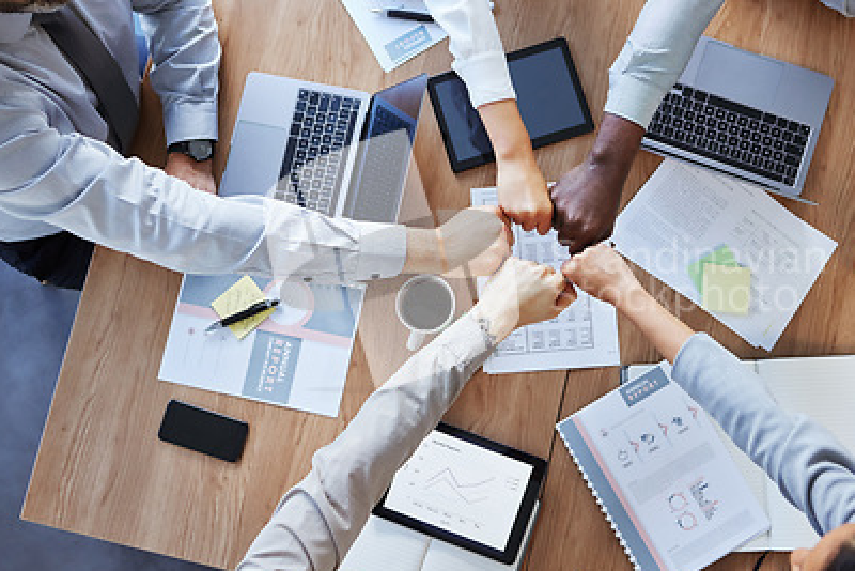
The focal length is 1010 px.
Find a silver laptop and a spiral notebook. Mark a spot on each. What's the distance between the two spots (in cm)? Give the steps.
Silver laptop: pixel (323, 146), depth ≈ 162.9 cm
Spiral notebook: pixel (661, 480), depth ≈ 153.3 cm
Difference across the image ≈ 73.7 cm
Depth difference = 162.9 − 153.3 = 9.6 cm
Straight-line distance = √(difference across the image² + depth difference²) = √(73.7² + 9.6²) = 74.3 cm
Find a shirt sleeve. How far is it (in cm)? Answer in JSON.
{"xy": [783, 441], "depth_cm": 139.1}
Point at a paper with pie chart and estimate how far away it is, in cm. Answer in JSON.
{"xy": [272, 347], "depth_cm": 158.0}
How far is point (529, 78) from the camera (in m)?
1.647
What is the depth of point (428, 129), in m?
1.647
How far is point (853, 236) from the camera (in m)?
1.624
